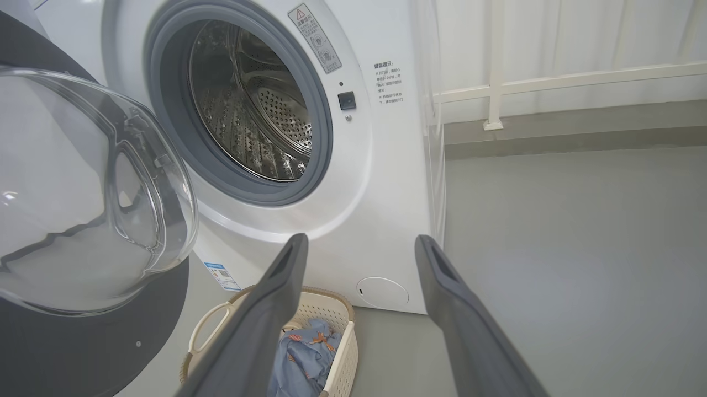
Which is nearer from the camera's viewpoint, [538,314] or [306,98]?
[306,98]

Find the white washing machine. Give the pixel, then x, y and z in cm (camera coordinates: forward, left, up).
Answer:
(376, 182), at (38.9, -3.7, 2.5)

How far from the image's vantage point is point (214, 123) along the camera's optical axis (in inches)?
22.47

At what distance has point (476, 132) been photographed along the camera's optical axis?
1034 mm

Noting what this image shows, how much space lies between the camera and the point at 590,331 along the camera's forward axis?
45.3 cm

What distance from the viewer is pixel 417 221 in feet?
1.34

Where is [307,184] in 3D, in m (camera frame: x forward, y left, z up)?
(0.452, 0.072, 0.026)

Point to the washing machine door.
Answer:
[83, 193]

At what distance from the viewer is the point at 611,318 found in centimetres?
46.3

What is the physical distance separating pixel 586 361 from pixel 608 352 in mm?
43

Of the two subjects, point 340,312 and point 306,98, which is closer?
point 306,98

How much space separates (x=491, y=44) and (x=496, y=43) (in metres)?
0.02

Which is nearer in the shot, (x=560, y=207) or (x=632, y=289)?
(x=632, y=289)

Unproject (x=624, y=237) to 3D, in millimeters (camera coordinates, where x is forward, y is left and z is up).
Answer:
(594, -627, -84)

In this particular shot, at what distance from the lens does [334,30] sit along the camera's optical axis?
0.987ft

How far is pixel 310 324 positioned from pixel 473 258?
0.41 m

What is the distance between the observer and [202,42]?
1.539 feet

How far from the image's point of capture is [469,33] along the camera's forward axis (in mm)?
906

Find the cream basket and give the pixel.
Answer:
(336, 308)

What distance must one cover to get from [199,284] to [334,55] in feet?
2.56
